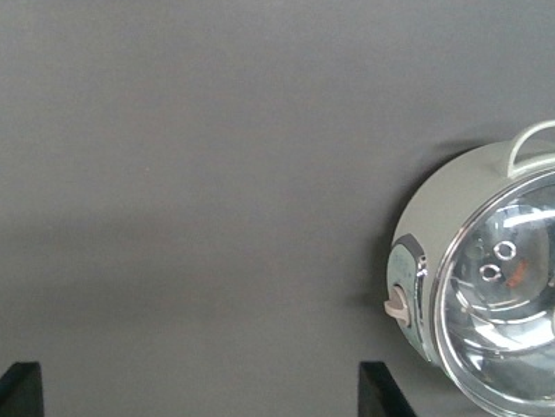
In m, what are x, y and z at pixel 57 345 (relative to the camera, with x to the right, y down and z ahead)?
(-0.249, 0.156, 0.595)

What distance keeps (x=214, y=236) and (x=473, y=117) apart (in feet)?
0.97

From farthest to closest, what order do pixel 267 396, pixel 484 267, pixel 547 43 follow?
pixel 267 396
pixel 547 43
pixel 484 267

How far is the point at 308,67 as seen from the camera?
54.3 cm

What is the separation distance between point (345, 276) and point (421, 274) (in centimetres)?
12.6

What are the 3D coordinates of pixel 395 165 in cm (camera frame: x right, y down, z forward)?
(12.2, -4.6, 57.9)

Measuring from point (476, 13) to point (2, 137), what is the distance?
1.624 feet

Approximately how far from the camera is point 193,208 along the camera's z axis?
57.0 centimetres

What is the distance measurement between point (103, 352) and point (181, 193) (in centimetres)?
20.8

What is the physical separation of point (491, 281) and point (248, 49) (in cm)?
31.9

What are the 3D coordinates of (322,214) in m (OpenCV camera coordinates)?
(0.047, 0.006, 0.585)

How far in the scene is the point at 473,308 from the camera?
0.52m

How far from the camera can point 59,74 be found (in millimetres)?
519

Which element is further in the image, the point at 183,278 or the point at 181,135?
the point at 183,278

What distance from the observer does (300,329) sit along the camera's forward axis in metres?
0.62

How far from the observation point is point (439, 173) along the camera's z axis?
56.8 centimetres

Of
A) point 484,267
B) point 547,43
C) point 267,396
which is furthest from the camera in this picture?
point 267,396

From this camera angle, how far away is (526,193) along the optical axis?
47.7cm

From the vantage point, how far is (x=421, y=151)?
0.58 m

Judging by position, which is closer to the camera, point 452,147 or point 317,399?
point 452,147

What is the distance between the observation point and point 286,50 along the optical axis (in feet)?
1.76

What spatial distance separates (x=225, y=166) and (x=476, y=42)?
281 mm
